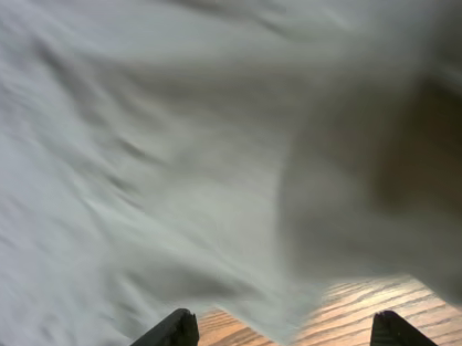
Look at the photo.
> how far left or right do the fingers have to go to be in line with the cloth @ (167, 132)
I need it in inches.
left 2.8 inches
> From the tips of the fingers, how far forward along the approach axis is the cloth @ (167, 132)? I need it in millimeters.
140 millimeters
